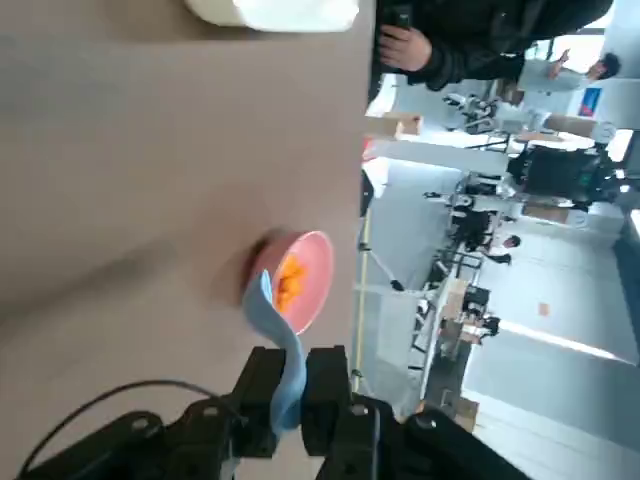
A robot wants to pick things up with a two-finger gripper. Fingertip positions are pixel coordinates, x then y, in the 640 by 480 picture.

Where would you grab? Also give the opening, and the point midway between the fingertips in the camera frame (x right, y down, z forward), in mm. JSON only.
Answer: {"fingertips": [[49, 415], [51, 444]], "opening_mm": 25, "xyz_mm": [-196, 134, 276]}

